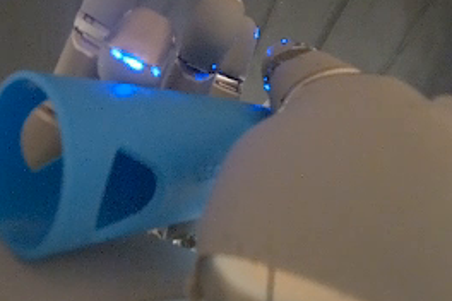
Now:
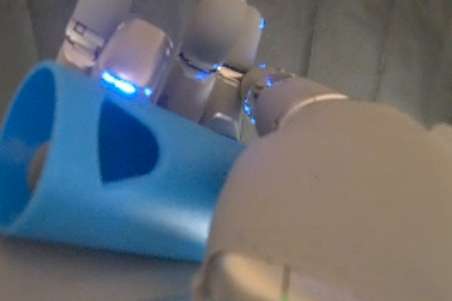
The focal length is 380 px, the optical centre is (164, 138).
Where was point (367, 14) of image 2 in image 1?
out of view
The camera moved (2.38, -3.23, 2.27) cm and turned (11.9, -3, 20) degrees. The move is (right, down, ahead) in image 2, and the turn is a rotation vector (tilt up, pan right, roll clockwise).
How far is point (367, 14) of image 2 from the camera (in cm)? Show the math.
Same point in image 1: out of view, so can't triangulate
Estimated depth ≈ 51.2 cm
